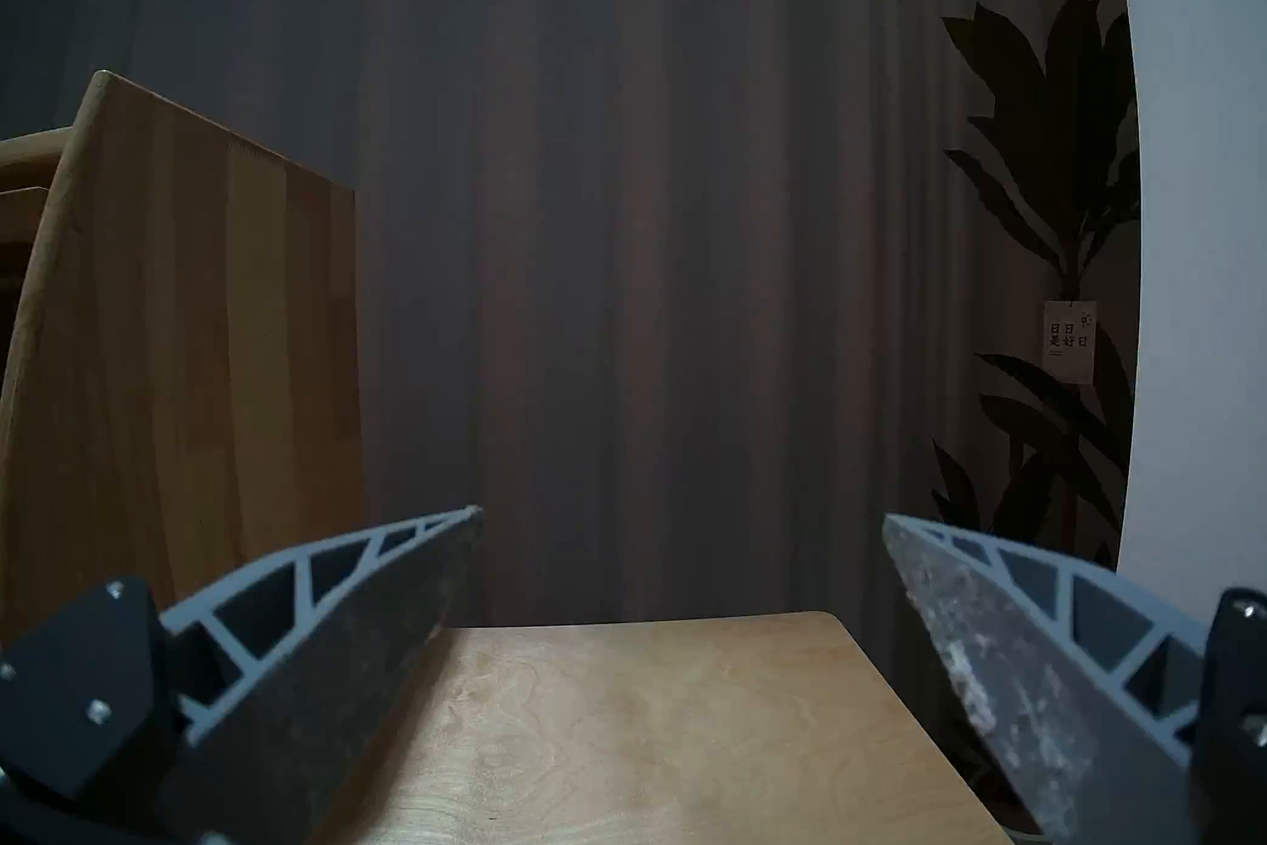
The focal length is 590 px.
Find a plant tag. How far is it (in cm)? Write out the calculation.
Position in the image: (1068, 320)
Edge pixels: (1067, 383), (1070, 302)
Size in pixels = √((1070 − 1067)² + (383 − 302)²) = 81 px
Physical size ≈ 12.3 cm
Distance = focal length × physical size ÷ size in pixels = 590 × 12.3 ÷ 81 = 89.6 cm
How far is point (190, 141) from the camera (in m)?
0.27
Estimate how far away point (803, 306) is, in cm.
108.0
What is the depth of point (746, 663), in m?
0.47
